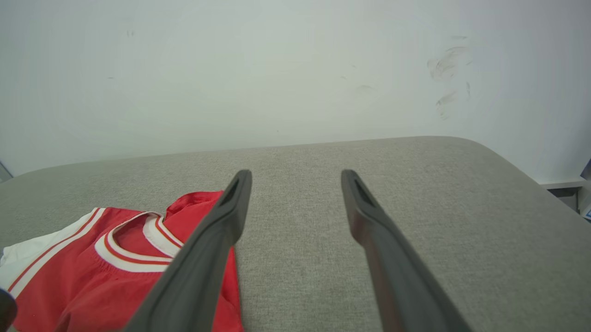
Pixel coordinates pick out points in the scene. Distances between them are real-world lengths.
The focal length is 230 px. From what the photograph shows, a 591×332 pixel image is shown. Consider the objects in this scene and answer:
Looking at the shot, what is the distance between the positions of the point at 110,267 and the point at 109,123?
61.4cm

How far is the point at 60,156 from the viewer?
70.5cm

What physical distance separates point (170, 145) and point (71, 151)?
35.0 cm

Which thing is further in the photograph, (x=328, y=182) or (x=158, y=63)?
(x=158, y=63)

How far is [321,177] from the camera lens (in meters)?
0.350

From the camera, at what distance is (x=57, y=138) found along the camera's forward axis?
0.670 meters

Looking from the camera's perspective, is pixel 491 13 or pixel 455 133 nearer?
pixel 491 13

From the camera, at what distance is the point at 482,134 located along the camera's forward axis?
2.001 ft

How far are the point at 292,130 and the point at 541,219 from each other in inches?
19.99

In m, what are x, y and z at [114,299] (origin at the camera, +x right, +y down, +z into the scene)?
(-0.141, 0.107, 0.167)

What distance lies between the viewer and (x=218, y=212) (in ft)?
0.269

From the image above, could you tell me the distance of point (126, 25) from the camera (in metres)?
0.506

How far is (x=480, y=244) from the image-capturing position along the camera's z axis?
0.229 m

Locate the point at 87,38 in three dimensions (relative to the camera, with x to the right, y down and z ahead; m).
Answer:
(-0.509, -0.308, 0.522)

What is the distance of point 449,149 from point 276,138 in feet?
1.358

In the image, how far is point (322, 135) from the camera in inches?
24.90

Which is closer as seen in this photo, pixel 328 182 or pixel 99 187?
pixel 328 182

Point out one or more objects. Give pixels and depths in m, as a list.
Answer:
- garment [93,276]: 0.194 m
